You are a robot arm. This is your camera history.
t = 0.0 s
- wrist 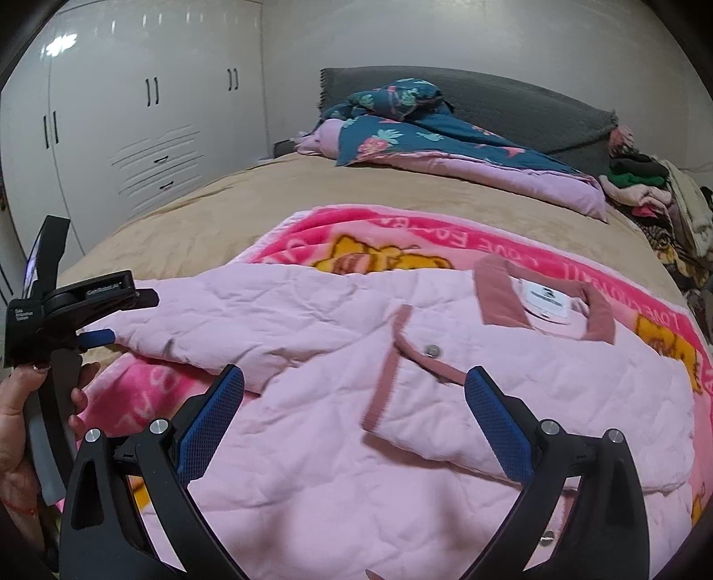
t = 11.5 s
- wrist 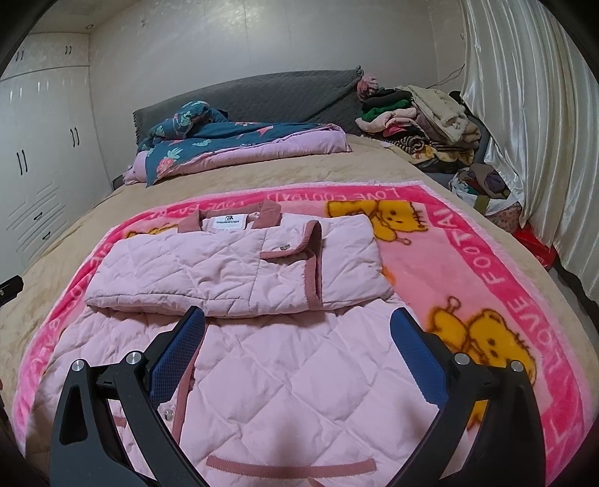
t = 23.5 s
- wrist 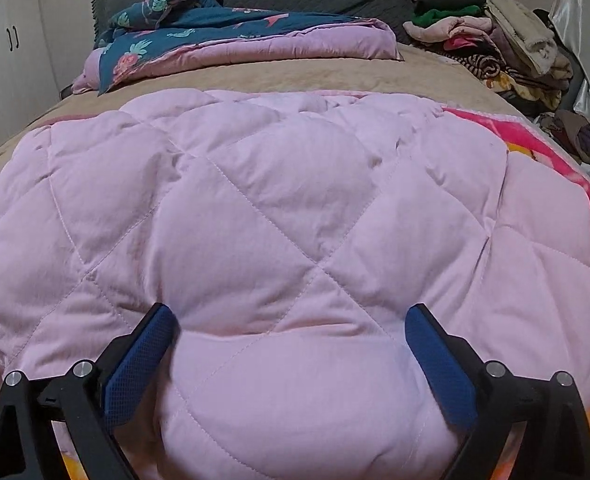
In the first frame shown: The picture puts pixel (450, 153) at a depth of 92.8 centimeters.
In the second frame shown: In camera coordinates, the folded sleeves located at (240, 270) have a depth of 29.5 centimeters.
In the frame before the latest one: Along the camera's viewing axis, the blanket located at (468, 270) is 31.9 centimeters out.
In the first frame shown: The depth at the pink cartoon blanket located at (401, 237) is 48.4 centimeters.
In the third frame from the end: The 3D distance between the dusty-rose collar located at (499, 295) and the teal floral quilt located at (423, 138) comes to 93.9 centimeters.
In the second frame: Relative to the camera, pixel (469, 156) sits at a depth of 127.5 centimeters.
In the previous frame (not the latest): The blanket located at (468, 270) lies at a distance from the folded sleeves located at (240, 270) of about 37.3 centimeters.
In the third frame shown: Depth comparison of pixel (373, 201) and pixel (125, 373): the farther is pixel (373, 201).
